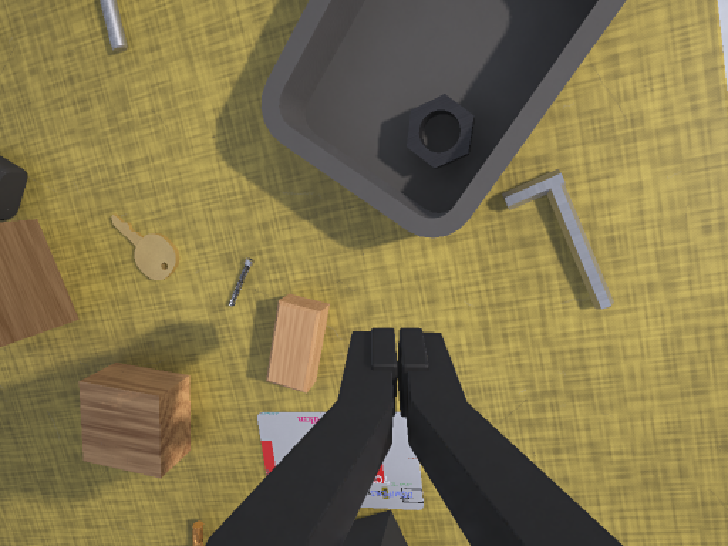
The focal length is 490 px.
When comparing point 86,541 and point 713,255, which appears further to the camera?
point 86,541

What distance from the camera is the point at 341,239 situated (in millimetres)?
237

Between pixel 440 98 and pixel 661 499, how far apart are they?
0.206 metres

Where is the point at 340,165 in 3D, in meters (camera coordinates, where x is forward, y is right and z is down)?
(0.196, -0.009, -0.043)

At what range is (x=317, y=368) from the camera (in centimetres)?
25.0

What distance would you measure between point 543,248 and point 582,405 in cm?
7.5

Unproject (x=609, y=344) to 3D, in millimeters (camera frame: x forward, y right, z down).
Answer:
(217, 109, 32)

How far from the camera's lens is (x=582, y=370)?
0.222 metres

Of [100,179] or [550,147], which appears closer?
[550,147]

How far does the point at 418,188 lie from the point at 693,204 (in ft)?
0.367

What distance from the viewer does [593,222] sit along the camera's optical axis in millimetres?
210

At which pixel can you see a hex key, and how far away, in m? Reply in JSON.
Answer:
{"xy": [569, 229], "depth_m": 0.206}

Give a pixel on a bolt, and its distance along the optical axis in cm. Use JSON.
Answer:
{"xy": [241, 282], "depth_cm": 25.0}

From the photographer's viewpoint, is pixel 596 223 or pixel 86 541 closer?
pixel 596 223

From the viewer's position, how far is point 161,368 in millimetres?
275

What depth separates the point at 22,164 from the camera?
271mm

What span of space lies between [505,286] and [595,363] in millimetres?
52

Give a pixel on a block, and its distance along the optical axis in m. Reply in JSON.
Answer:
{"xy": [297, 341], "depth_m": 0.233}

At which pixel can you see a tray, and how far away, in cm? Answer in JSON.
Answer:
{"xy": [411, 61], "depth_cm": 21.2}

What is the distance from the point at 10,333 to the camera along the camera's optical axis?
0.242 meters

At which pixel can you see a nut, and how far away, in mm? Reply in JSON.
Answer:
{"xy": [425, 117], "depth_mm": 203}

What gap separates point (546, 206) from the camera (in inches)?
8.37
